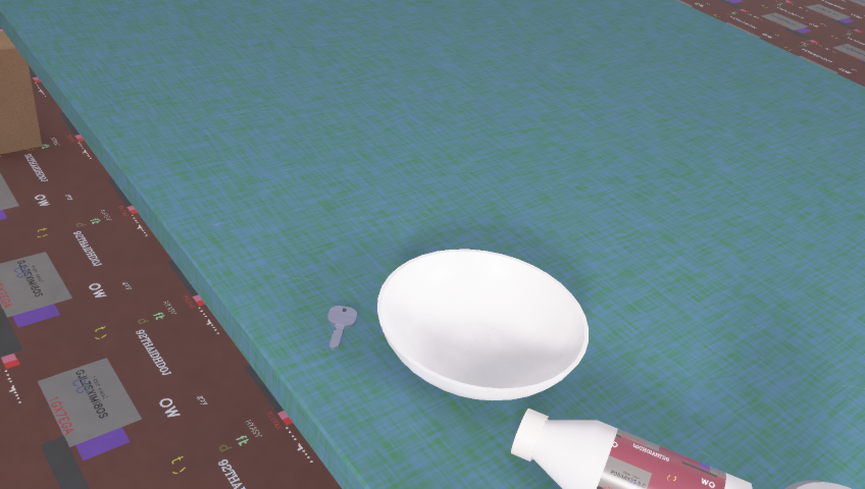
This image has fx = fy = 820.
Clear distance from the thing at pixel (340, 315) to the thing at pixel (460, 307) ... 3.1 cm
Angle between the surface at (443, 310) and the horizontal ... 29°
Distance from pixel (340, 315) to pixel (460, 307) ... 9.3 cm
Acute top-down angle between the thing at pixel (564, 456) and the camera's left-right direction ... 24°
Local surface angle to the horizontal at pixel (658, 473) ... 22°
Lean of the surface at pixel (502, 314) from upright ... 61°
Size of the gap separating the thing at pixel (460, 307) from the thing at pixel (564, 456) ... 1.1 cm
